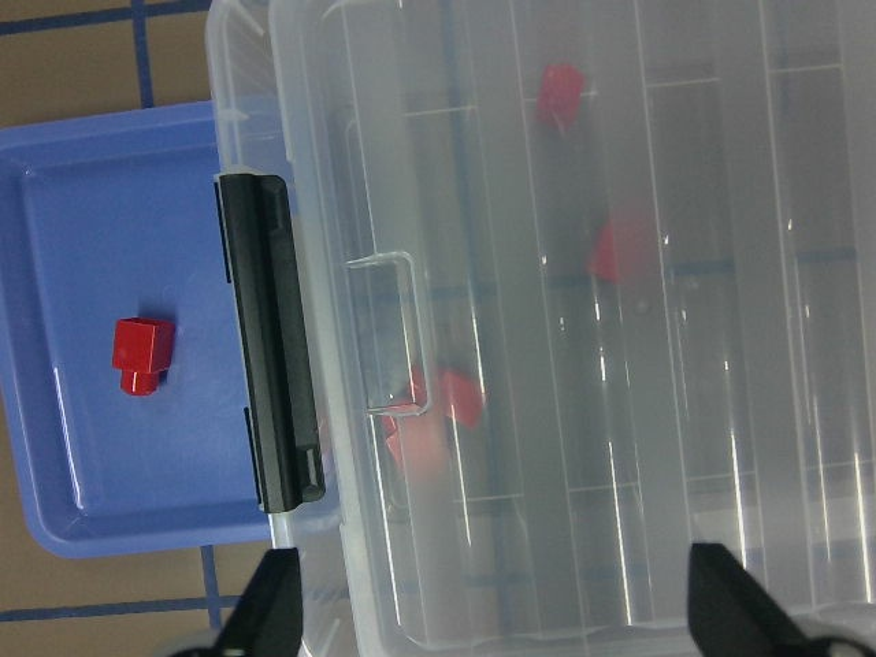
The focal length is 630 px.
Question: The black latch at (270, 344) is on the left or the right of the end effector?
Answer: left

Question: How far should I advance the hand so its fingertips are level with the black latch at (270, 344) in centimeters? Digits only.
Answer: 16.9

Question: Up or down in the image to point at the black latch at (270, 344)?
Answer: up

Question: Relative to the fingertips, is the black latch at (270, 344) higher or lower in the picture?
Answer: higher

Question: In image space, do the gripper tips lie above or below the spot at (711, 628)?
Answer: above

